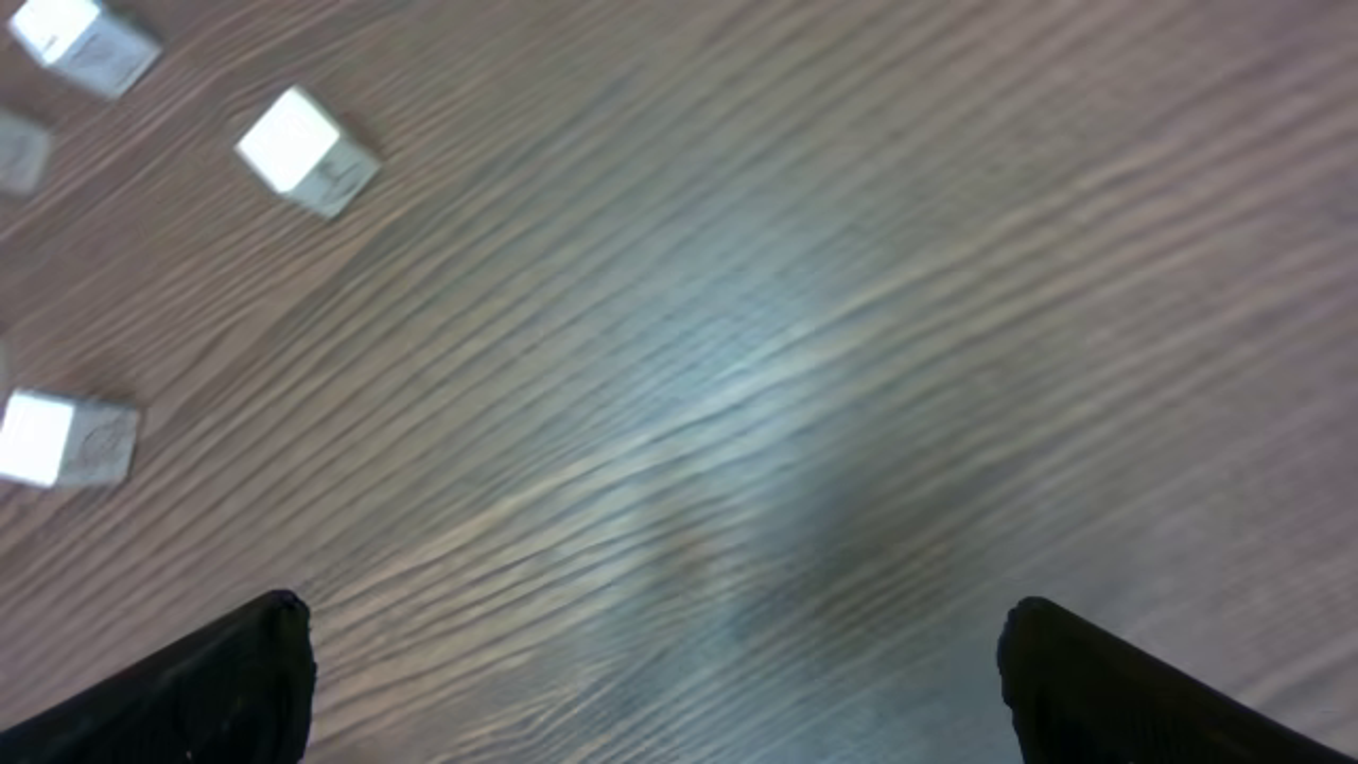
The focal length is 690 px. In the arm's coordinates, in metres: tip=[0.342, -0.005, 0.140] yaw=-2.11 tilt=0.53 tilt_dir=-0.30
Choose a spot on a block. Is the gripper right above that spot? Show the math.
Block: pixel (68, 438)
Spot straight below the gripper: (732, 514)
Gap right in the picture ≈ -0.249 m
Gap up in the picture ≈ 0.026 m
Picture right, in the arm's axes = (cos(yaw), sin(yaw)) = (cos(-2.11), sin(-2.11)) = (-0.513, -0.858)
Picture up, in the arm's axes = (-sin(yaw), cos(yaw)) = (0.858, -0.513)
Move = gap right × picture right + gap up × picture up = -0.249 × (-0.513, -0.858) + 0.026 × (0.858, -0.513) = (0.150, 0.200) m
New position = tip + move = (0.342, -0.005) + (0.150, 0.200) = (0.492, 0.195) m
Distance to move = √(0.150² + 0.200²) = 0.250 m
Lined up (within 0.02 m)? 0.250 ≥ 0.02, so no
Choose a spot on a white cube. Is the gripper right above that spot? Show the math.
White cube: pixel (300, 149)
Spot straight below the gripper: (732, 514)
Gap right in the picture ≈ -0.157 m
Gap up in the picture ≈ 0.132 m
Picture right, in the arm's axes = (cos(yaw), sin(yaw)) = (cos(-2.11), sin(-2.11)) = (-0.513, -0.858)
Picture up, in the arm's axes = (-sin(yaw), cos(yaw)) = (0.858, -0.513)
Move = gap right × picture right + gap up × picture up = -0.157 × (-0.513, -0.858) + 0.132 × (0.858, -0.513) = (0.194, 0.067) m
New position = tip + move = (0.342, -0.005) + (0.194, 0.067) = (0.536, 0.062) m
Distance to move = √(0.194² + 0.067²) = 0.205 m
Lined up (within 0.02 m)? 0.205 ≥ 0.02, so no
